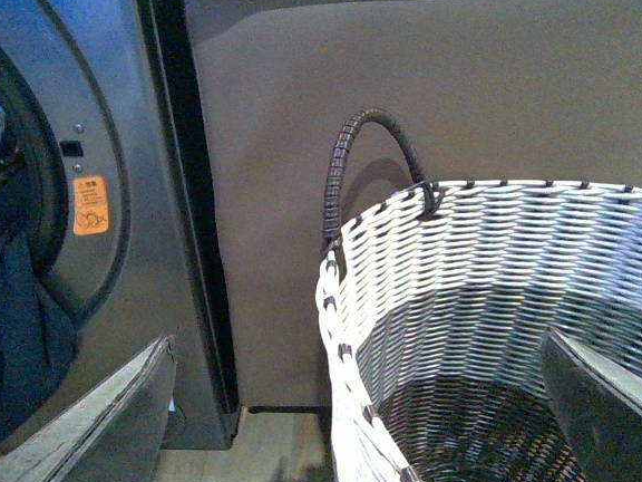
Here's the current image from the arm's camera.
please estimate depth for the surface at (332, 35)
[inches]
It's about 14.4 inches away.
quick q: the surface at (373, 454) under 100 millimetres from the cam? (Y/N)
N
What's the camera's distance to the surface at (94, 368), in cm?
55.1 centimetres from the camera.
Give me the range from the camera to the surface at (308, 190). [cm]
Its depth is about 43.7 centimetres.
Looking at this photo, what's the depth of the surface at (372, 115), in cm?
Roughly 33.7 centimetres from the viewpoint.
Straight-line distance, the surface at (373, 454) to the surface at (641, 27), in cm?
Best guess: 39.5 centimetres.
